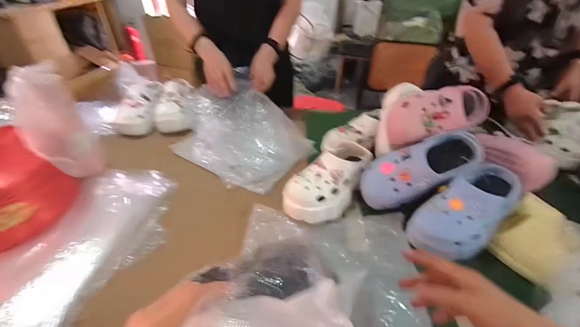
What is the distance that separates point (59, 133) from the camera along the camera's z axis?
607 mm

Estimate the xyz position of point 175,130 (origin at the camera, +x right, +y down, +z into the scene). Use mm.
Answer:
(-370, -105, 894)

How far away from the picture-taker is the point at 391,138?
636 mm

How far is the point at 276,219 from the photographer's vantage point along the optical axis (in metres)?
0.61

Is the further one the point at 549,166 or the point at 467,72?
the point at 467,72

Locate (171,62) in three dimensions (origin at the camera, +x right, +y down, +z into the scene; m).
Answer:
(-0.980, -0.833, 2.309)

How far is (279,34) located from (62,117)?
2.291ft

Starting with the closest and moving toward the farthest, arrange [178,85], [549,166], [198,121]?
[549,166], [198,121], [178,85]

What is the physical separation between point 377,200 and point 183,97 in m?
0.70

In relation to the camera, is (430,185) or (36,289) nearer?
(36,289)

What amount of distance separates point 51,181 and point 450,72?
4.256ft

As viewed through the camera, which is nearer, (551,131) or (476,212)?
(476,212)

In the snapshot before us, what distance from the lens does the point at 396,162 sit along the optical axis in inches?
23.25

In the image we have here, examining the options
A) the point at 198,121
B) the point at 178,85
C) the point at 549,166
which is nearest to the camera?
the point at 549,166

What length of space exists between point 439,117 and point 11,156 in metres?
0.89

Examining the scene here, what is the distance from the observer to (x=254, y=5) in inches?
35.63

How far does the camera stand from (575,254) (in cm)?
47.6

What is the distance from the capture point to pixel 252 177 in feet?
2.37

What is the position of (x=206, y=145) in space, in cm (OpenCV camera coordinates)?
(-25.0, -5.2, 83.3)

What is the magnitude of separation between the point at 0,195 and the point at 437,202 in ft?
2.76

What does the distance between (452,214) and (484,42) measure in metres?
0.69

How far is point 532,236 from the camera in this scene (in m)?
0.54

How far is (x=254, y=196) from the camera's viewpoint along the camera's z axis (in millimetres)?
670
